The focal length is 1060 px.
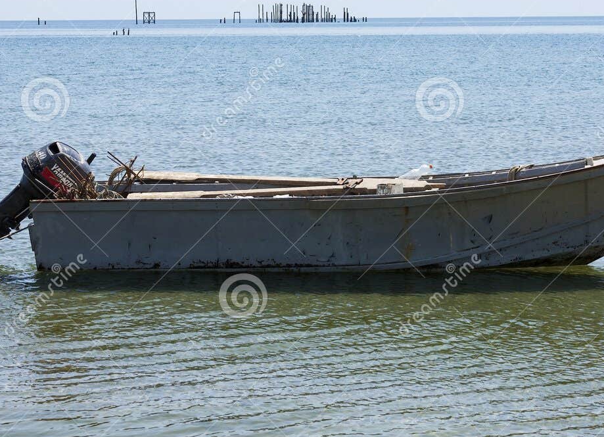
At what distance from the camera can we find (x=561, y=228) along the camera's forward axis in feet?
45.4

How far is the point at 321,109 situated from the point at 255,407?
3283 centimetres

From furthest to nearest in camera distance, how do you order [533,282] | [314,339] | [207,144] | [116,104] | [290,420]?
[116,104] → [207,144] → [533,282] → [314,339] → [290,420]

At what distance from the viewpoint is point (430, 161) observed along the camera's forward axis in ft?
84.7

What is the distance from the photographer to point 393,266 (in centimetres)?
1410

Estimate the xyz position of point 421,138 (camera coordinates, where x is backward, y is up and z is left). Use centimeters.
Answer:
(-3110, 237, -354)

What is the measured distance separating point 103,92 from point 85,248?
4082 centimetres

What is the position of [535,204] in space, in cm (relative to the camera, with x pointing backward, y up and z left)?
(-1370, 19, -306)

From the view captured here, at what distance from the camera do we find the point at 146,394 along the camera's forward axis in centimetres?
1009

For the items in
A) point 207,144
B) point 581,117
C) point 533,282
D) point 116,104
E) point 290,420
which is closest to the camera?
point 290,420

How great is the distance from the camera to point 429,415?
937cm

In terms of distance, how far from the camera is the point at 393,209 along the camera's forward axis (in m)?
13.7

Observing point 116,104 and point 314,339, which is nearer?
point 314,339

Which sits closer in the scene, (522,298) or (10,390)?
(10,390)

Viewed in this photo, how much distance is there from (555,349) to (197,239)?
519cm

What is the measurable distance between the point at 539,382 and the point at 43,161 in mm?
7739

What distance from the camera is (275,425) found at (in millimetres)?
9243

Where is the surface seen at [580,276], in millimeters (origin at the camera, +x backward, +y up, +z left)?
(-14370, -795, -3818)

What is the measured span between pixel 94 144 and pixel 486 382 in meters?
23.6

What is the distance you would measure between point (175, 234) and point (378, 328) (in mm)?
3451

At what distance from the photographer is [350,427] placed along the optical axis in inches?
359

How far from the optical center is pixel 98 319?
12834 mm

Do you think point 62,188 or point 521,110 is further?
point 521,110
